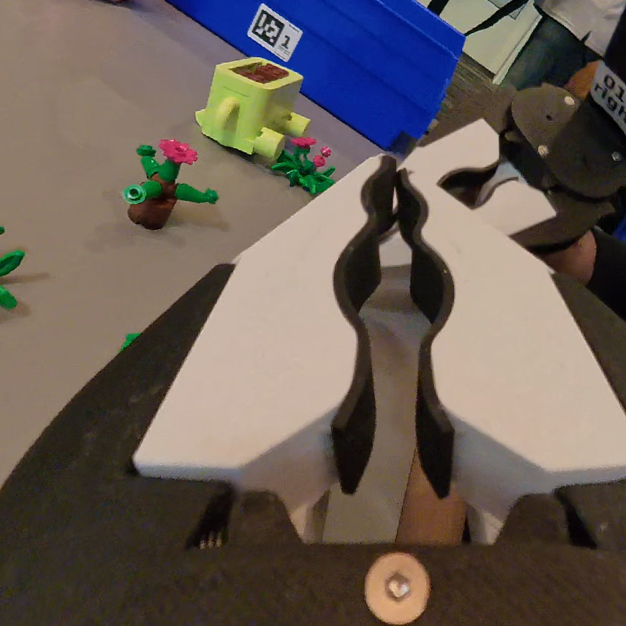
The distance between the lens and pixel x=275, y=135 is 31.1 centimetres.
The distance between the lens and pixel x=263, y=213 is 29.2 centimetres.
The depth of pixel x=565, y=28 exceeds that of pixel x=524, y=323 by 154.9 centimetres.
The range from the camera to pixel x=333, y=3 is 39.4 centimetres.
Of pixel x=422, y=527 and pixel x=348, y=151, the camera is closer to pixel x=422, y=527.
